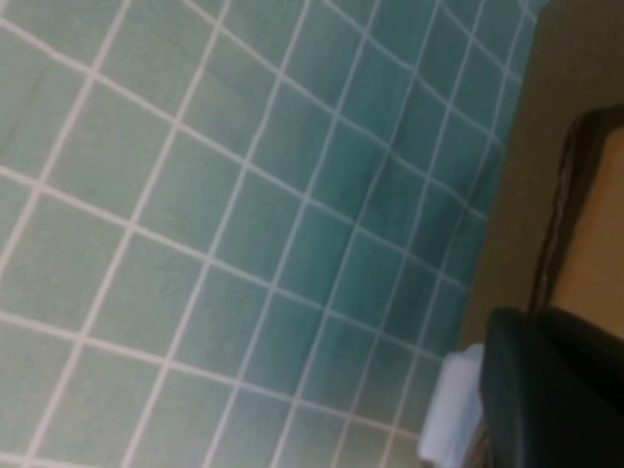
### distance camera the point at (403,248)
About 37.9cm.

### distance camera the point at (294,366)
About 32.4cm.

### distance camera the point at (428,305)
About 39.7cm.

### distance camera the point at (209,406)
About 28.9cm.

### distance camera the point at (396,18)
About 36.8cm.

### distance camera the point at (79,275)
About 24.7cm.

